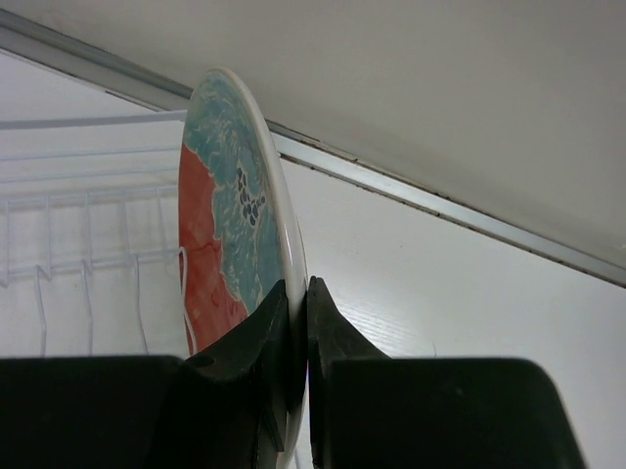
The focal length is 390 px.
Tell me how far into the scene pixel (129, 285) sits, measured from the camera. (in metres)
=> Close to 0.350 metres.
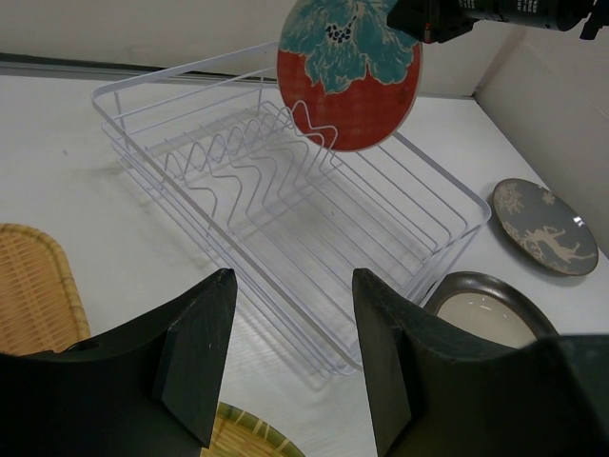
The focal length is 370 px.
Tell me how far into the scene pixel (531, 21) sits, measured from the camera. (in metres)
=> Close to 0.290 metres.
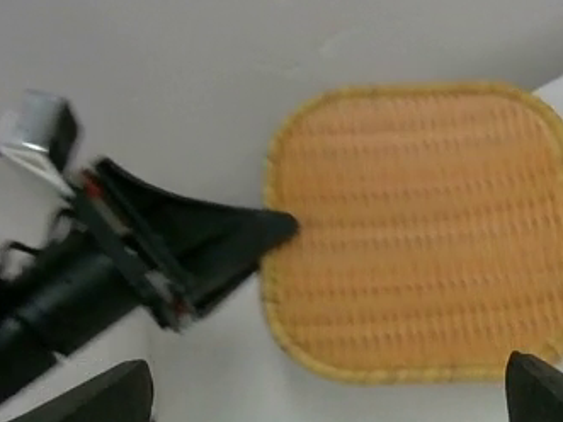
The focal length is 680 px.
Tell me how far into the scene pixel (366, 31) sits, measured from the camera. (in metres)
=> Close to 0.603 metres.
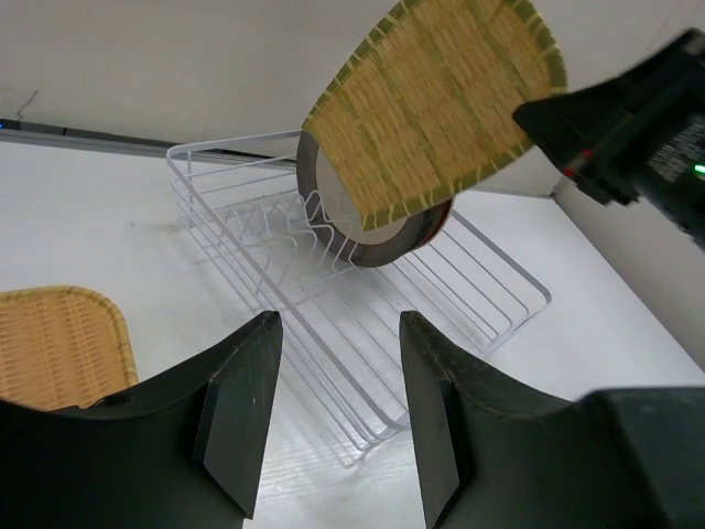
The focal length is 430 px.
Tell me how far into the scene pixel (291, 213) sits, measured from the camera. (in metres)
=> Close to 0.667 metres.
